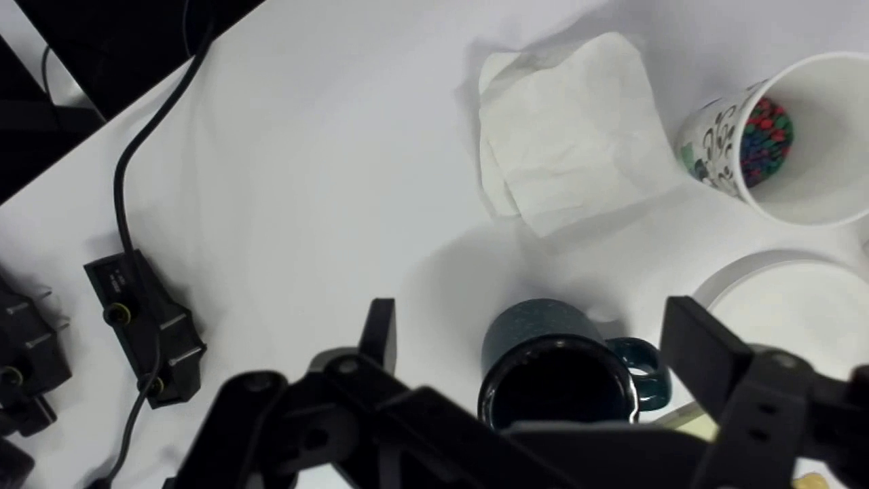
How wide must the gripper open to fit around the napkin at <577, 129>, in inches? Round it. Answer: around 5 in
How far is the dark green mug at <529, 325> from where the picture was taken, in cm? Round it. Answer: around 34 cm
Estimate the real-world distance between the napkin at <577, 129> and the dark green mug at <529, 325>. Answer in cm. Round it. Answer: around 15 cm
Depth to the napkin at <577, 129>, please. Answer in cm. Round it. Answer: around 36 cm
